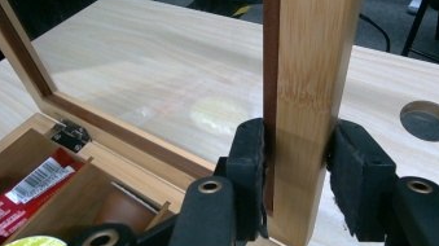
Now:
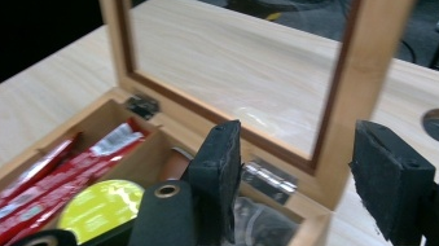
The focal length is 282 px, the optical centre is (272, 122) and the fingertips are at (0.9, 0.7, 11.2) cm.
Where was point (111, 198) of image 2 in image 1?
out of view
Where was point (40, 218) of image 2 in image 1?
out of view
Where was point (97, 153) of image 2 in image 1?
[14, 200]
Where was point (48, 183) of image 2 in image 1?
out of view
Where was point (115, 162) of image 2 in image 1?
[36, 210]
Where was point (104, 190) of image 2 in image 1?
out of view
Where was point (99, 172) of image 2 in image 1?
[13, 227]
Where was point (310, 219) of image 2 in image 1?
out of view
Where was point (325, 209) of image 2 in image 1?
out of view
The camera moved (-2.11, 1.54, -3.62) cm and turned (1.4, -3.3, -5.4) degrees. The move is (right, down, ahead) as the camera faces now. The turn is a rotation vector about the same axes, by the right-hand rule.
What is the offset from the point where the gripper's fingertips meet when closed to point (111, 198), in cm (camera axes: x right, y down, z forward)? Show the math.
Match in image 1: out of view, so can't triangulate
Depth by eye ≈ 19.1 cm
Right of the camera = (x - centre x) · depth / focal length = (111 - 272) · 19.1 / 282 = -10.9 cm
Down from the camera = (y - centre y) · depth / focal length = (198 - 122) · 19.1 / 282 = 5.1 cm
From the fingertips = (right, down, depth) - fingertips = (-10.9, 5.1, 19.1) - (0.9, 0.7, 11.2) = (-11.8, 4.4, 7.9) cm
Between the fingers? no
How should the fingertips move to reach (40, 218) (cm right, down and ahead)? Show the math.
Match in image 1: out of view, so can't triangulate
Depth by eye ≈ 18.4 cm
Right of the camera ≈ -15.3 cm
Down from the camera ≈ 6.3 cm
From the fingertips = (right, down, depth) - fingertips = (-15.3, 6.3, 18.4) - (0.9, 0.7, 11.2) = (-16.2, 5.6, 7.2) cm
Between the fingers? no
